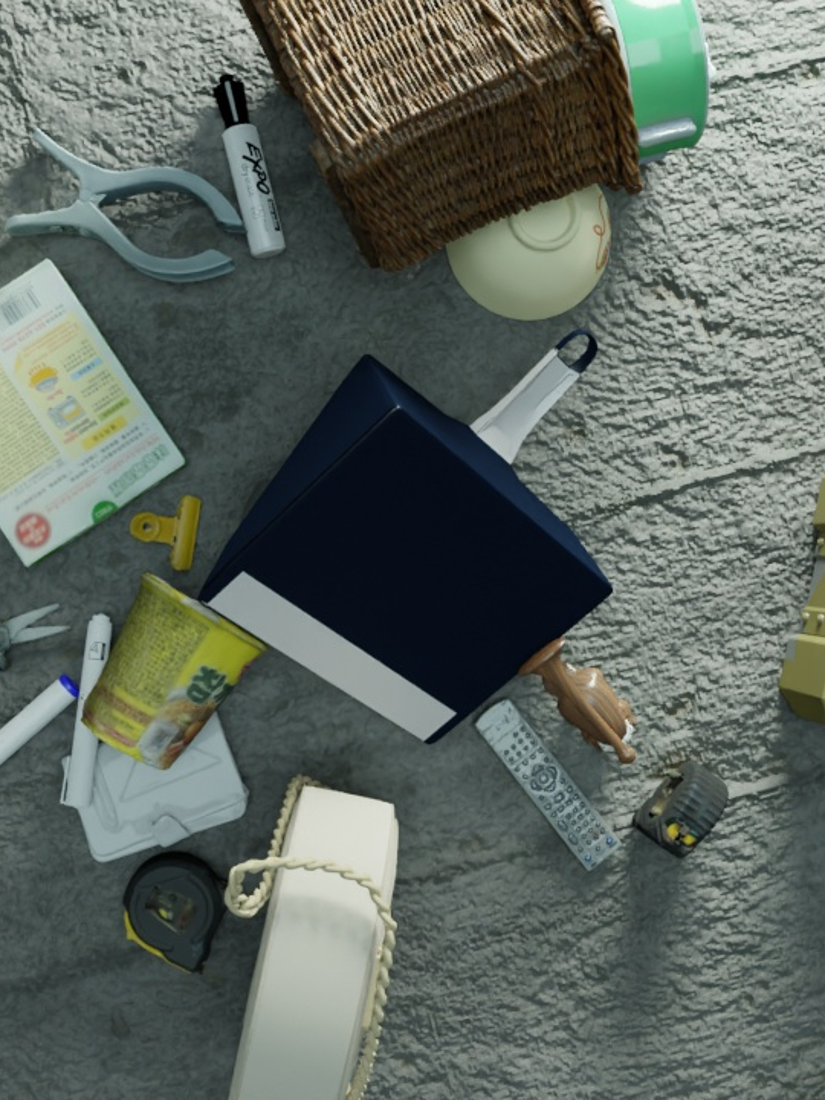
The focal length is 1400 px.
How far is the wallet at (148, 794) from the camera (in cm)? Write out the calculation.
Edges: (77, 811), (238, 769)
Physical size across the view ≈ 11.5 cm
Size in the image = sqrt((238 - 77)^2 + (811 - 769)^2) = 166 px
Distance from the camera = focal length * physical size / size in the image = 1400 * 11.5 / 166 = 97.0 cm
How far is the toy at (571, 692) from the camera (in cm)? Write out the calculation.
Edges: (533, 655), (635, 759)
Physical size across the view ≈ 10.1 cm
Size in the image = sqrt((635 - 533)^2 + (759 - 655)^2) = 146 px
Distance from the camera = focal length * physical size / size in the image = 1400 * 10.1 / 146 = 96.8 cm
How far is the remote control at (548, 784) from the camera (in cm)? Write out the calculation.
Edges: (487, 707), (605, 860)
Physical size across the view ≈ 13.7 cm
Size in the image = sqrt((605 - 487)^2 + (860 - 707)^2) = 193 px
Distance from the camera = focal length * physical size / size in the image = 1400 * 13.7 / 193 = 99.4 cm
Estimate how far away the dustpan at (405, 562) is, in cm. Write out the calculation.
Edges: (585, 330), (332, 686)
Physical size across the view ≈ 28.4 cm
Size in the image = sqrt((585 - 332)^2 + (686 - 330)^2) = 437 px
Distance from the camera = focal length * physical size / size in the image = 1400 * 28.4 / 437 = 91.0 cm
